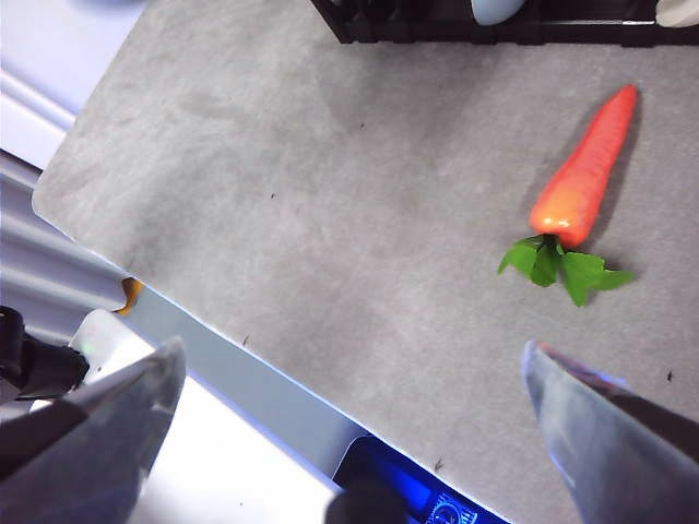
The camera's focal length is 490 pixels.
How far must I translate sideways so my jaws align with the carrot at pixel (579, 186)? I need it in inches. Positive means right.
6
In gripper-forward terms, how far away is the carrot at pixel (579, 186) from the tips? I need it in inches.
9
